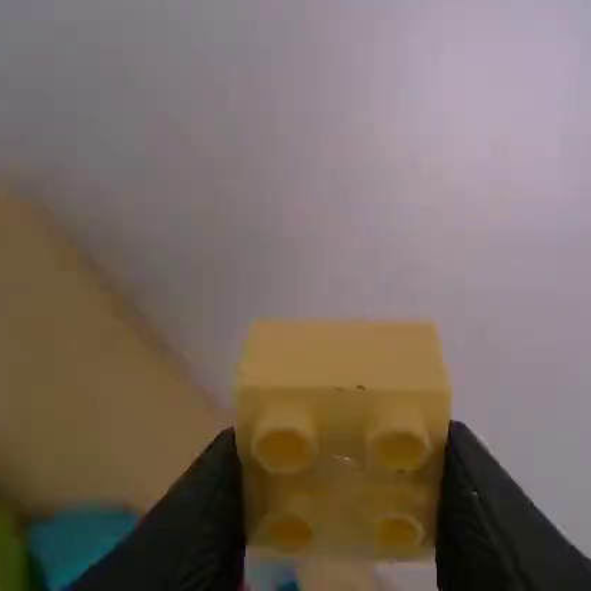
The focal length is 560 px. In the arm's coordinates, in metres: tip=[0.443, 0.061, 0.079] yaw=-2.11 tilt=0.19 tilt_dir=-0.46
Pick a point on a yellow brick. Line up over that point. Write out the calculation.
Yellow brick: pixel (343, 369)
Going straight down, the gripper lands at: (343, 456)
Offset right in the picture: about 0.000 m
Offset up in the picture: about 0.020 m
Picture right, in the arm's axes = (cos(yaw), sin(yaw)) = (cos(-2.11), sin(-2.11)) = (-0.513, -0.858)
Picture up, in the arm's axes = (-sin(yaw), cos(yaw)) = (0.858, -0.513)
Move = offset right * picture right + offset up * picture up = 0.000 * (-0.513, -0.858) + 0.020 * (0.858, -0.513) = (0.017, -0.010) m
Target = tip + move = (0.443, 0.061) + (0.017, -0.010) = (0.460, 0.051) m
Distance to move = sqrt(0.017^2 + (-0.010)^2) = 0.01972 m
Lined up to begin with (within 0.02 m)? 0.01972 < 0.02, so yes
